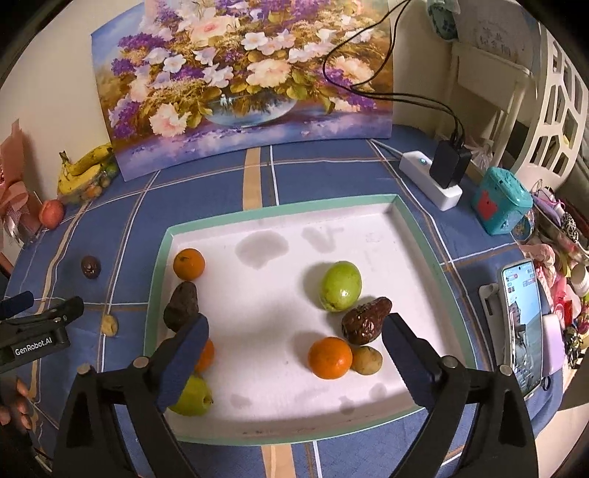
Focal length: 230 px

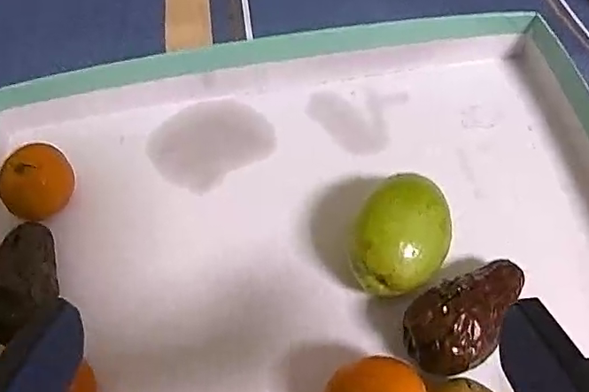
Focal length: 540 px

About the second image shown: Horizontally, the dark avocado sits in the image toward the left.
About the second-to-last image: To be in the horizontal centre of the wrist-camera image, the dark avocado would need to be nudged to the right.
